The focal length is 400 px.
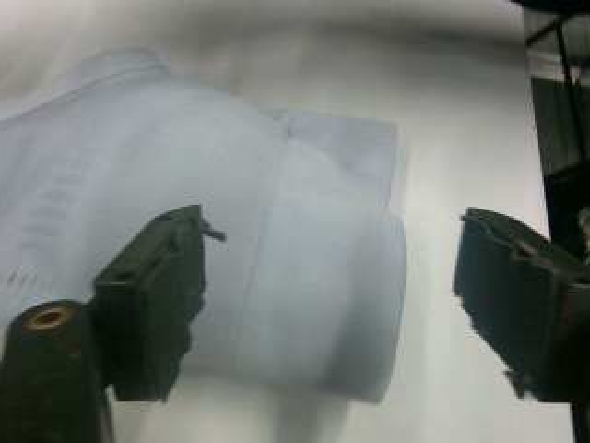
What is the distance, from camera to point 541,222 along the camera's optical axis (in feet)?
0.71

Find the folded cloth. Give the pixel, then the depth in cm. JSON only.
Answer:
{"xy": [301, 277], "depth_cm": 17.5}

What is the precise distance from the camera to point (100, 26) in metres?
0.28

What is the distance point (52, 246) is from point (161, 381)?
0.430 feet

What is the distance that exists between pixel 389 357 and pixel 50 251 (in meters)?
0.15

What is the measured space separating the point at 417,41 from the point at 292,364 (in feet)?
0.77

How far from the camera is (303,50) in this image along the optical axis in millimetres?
273

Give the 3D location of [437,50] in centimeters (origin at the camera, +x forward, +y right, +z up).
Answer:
(27.5, 9.9, 11.8)

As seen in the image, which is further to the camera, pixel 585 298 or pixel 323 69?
pixel 323 69

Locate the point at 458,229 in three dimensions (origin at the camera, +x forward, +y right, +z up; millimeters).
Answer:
(214, 87, -4)

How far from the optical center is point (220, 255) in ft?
0.58

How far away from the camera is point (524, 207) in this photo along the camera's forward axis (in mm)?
220

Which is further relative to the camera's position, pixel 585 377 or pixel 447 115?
pixel 447 115

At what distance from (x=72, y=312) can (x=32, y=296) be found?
127mm

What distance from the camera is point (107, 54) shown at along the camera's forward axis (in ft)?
0.83

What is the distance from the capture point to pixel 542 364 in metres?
0.07

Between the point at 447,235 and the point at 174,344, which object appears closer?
the point at 174,344

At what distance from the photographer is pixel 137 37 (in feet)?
0.91
